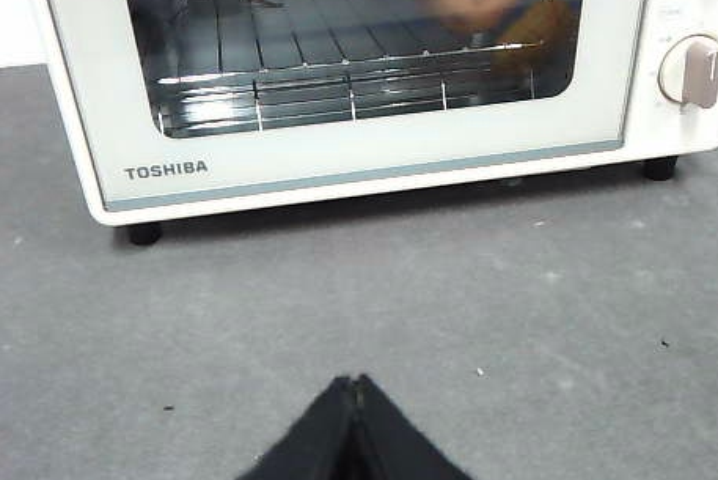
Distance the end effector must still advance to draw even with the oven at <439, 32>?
26.6 cm from the fingertips.

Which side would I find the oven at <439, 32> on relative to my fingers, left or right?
The answer is right.

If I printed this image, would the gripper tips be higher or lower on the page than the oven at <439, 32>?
The gripper tips are lower in the image.

